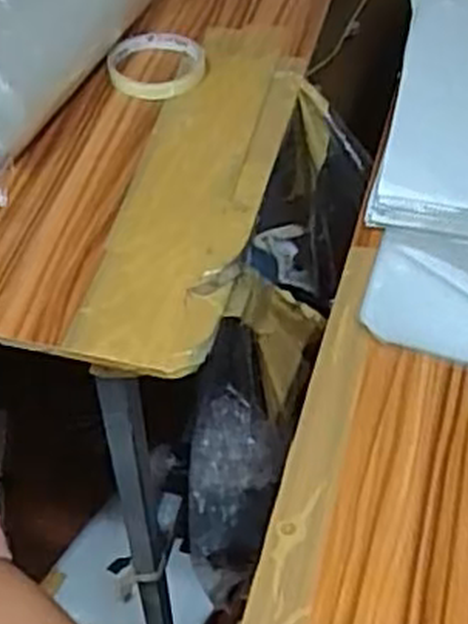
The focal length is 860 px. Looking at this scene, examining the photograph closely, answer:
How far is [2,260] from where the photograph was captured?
0.599m

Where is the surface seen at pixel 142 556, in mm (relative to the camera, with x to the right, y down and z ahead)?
(-92, 248, 856)

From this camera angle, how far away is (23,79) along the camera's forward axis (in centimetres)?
68.6

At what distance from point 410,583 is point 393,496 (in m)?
0.050

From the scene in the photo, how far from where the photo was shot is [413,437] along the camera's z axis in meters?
0.500

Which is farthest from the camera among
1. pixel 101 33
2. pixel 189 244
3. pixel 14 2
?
pixel 101 33

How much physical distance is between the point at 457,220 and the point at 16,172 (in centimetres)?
32.6

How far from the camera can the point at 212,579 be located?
79.2 cm

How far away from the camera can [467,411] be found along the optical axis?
1.697 feet

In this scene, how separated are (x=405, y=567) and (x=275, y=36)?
1.732 feet

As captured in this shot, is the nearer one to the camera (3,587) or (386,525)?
(3,587)

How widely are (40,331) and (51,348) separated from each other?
14mm

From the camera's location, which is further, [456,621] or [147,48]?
[147,48]

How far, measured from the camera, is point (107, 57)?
0.754 m

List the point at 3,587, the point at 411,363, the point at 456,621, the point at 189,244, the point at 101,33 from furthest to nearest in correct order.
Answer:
the point at 101,33 → the point at 189,244 → the point at 411,363 → the point at 456,621 → the point at 3,587

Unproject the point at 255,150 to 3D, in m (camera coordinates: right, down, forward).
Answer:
(0.016, -0.125, 0.684)

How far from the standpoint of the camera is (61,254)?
23.75 inches

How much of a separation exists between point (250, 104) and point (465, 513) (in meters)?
0.402

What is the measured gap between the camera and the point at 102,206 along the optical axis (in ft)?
2.117

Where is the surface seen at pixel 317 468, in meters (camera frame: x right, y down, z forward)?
(0.046, 0.088, 0.486)

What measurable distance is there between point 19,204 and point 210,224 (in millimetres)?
145

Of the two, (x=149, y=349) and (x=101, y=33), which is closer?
(x=149, y=349)

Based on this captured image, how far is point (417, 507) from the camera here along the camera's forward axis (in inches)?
18.54
